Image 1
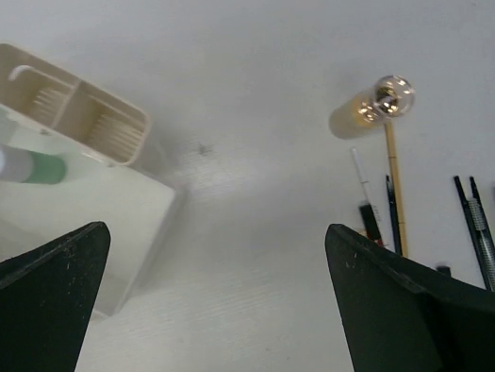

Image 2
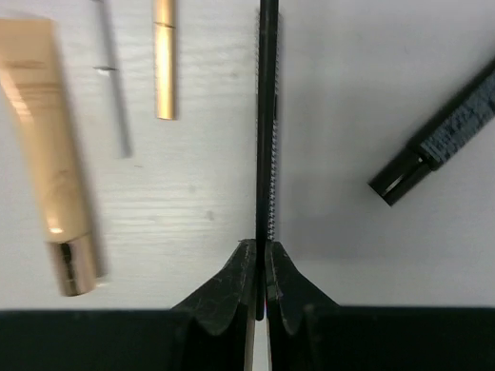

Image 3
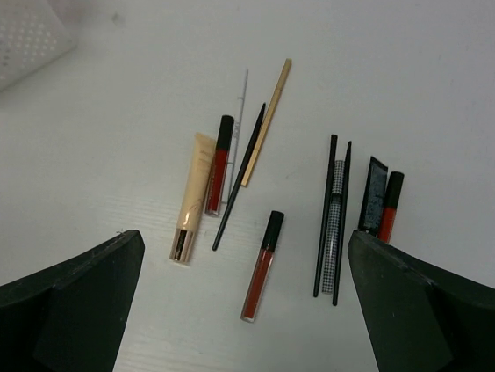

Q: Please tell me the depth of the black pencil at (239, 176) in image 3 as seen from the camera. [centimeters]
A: 34.4 cm.
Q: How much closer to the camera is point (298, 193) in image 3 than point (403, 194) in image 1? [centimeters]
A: 7.5 cm.
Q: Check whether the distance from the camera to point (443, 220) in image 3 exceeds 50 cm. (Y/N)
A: N.
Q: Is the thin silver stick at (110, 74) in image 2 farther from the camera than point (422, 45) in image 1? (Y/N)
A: N.
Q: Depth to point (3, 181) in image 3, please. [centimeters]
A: 34.5 cm.
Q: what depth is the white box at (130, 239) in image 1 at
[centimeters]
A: 39.2 cm.
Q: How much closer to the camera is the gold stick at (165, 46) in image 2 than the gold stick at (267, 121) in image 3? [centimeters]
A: 18.3 cm.
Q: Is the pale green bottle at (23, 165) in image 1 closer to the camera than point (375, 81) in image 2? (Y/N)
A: N.
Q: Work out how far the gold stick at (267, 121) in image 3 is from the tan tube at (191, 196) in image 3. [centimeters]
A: 11.0 cm.
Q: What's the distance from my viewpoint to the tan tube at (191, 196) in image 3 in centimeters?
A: 32.5 cm.
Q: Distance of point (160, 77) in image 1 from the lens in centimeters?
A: 40.0 cm.
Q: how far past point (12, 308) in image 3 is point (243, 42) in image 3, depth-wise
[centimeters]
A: 32.2 cm.
